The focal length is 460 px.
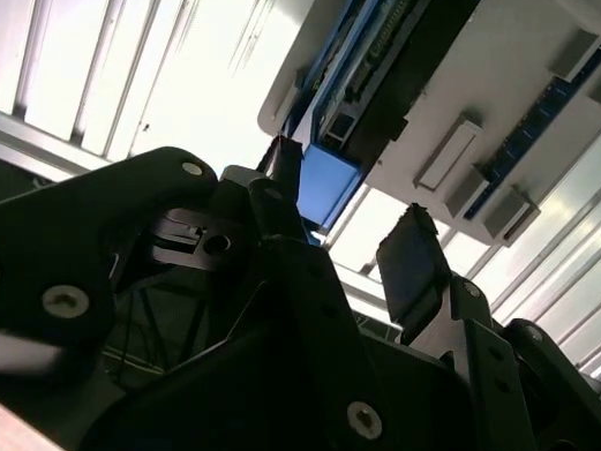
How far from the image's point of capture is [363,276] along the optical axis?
0.381m

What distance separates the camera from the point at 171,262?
0.333 feet

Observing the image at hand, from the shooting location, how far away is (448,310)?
11.0 cm

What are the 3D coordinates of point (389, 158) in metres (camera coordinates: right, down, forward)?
(0.062, -0.046, 0.316)

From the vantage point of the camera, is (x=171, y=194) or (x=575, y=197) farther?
(x=575, y=197)

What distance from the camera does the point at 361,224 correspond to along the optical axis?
35.6 centimetres

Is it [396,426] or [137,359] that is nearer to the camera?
[396,426]

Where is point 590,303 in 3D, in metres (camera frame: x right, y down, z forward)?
(0.252, 0.069, 0.387)

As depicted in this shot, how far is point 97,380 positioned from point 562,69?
11.89 inches

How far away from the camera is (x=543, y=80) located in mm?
286

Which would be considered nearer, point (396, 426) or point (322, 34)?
point (396, 426)

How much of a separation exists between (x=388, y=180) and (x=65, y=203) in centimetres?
26.9

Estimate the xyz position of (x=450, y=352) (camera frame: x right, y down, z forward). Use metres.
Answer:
(0.032, 0.027, 0.097)

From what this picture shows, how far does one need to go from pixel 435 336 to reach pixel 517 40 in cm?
24.0

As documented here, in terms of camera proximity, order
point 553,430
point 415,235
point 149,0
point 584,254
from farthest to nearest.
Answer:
point 584,254, point 149,0, point 415,235, point 553,430

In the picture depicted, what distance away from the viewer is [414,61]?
5.64 inches

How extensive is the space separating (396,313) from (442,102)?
205mm

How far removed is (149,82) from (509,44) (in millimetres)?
231

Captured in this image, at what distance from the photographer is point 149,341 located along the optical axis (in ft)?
4.185

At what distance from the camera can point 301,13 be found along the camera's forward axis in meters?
0.281

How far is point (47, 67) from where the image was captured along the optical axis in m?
0.302

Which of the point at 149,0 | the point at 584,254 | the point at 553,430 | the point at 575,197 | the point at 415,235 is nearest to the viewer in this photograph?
the point at 553,430

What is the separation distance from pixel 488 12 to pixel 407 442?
0.271 metres
